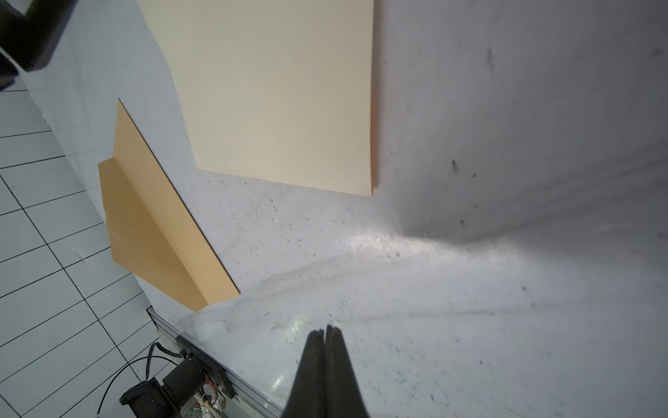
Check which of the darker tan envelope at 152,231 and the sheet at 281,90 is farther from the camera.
the darker tan envelope

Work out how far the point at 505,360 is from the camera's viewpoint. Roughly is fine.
11 cm

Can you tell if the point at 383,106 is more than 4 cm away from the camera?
yes

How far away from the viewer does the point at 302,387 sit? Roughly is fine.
7 cm

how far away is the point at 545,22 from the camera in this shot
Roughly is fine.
6 cm

